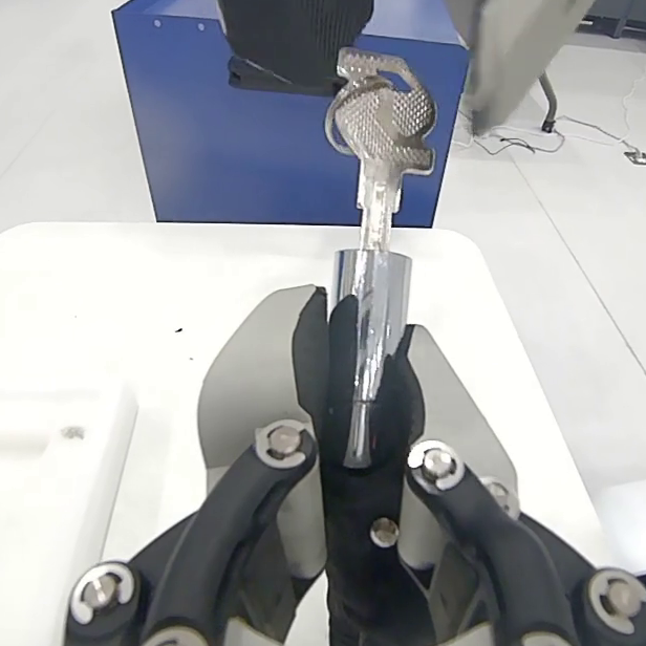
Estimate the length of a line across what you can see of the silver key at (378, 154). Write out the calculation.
True size ≈ 4.7 cm
Endpoints: (374, 250), (383, 54)
Apparent size = √((383 − 374)² + (250 − 54)²) = 196 px
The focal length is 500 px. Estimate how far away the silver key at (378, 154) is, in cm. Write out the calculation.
Distance from the camera = focal length × true size ÷ apparent size = 500 × 4.7 ÷ 196 = 12.0 cm
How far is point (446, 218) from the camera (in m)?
1.845
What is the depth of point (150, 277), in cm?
55.9
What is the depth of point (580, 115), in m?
2.665
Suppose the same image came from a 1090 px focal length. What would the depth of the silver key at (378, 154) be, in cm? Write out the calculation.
Distance from the camera = focal length × true size ÷ apparent size = 1090 × 4.7 ÷ 196 = 26.1 cm
